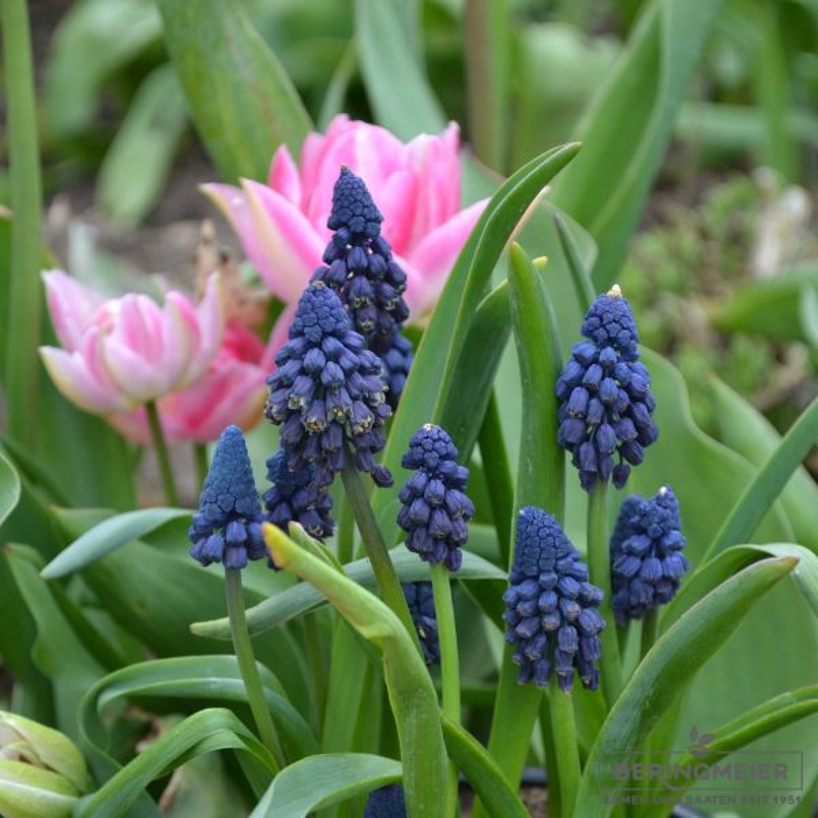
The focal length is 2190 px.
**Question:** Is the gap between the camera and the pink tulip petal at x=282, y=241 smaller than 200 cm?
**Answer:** Yes

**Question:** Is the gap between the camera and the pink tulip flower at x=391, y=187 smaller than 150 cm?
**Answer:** Yes

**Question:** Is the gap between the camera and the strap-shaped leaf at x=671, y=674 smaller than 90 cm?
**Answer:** Yes

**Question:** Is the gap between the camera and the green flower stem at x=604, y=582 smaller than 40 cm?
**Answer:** No

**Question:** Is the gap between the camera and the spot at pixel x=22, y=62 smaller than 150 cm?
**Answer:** Yes

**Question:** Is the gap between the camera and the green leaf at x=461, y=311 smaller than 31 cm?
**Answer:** No

